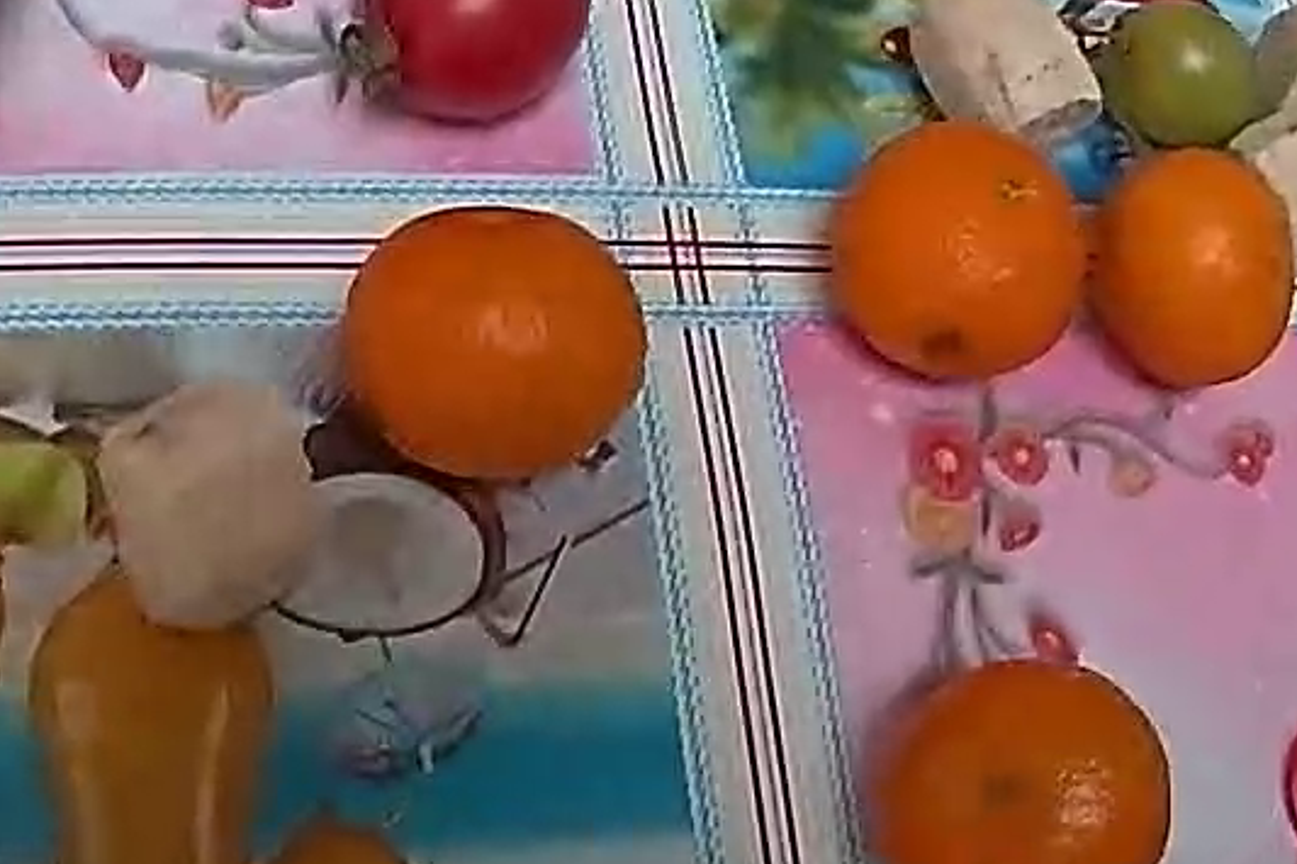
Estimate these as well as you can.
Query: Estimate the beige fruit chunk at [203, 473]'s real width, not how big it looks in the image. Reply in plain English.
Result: Looks like 2.2 cm.
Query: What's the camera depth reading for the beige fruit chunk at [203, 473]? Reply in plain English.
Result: Maybe 16.3 cm.
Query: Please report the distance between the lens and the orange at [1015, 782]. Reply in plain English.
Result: 16.2 cm, roughly.
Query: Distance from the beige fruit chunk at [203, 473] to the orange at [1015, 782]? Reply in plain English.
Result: roughly 9.8 cm
